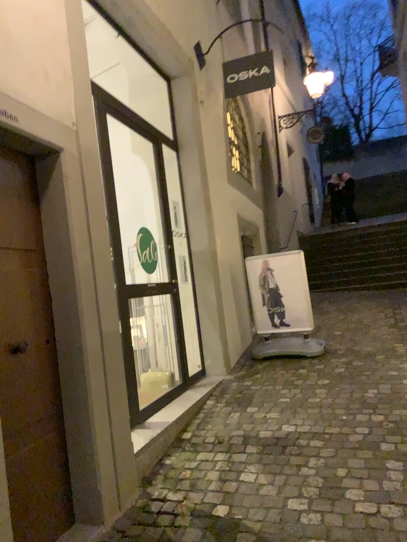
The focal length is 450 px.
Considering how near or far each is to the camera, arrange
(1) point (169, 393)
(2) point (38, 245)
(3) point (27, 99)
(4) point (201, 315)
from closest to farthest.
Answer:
(3) point (27, 99) < (2) point (38, 245) < (1) point (169, 393) < (4) point (201, 315)

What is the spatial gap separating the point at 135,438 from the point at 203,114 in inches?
139

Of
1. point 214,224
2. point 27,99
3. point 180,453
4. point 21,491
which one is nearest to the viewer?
point 21,491

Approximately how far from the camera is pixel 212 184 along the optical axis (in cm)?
498

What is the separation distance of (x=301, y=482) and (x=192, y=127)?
3596 millimetres

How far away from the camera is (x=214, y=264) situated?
185 inches

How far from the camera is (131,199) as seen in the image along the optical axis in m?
4.57

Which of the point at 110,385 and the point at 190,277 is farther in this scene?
the point at 190,277

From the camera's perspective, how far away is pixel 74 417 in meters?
2.31

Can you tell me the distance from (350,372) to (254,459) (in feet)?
5.59

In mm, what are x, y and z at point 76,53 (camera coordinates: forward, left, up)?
(2607, 731, 1230)

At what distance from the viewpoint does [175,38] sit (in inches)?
173

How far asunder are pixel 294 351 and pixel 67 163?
11.1ft

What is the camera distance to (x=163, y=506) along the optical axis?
93.3 inches

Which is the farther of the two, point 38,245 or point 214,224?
point 214,224

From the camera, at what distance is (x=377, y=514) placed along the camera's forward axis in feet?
6.86

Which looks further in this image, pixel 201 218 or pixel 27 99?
pixel 201 218

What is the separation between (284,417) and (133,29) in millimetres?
3329

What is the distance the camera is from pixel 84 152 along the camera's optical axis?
2545mm

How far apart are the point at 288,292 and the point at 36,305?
321cm

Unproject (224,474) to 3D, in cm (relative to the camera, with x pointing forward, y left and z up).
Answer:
(260, -13, -121)

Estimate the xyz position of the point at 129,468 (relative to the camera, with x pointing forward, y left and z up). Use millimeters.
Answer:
(2465, 401, -1112)

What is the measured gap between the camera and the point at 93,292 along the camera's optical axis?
8.03ft
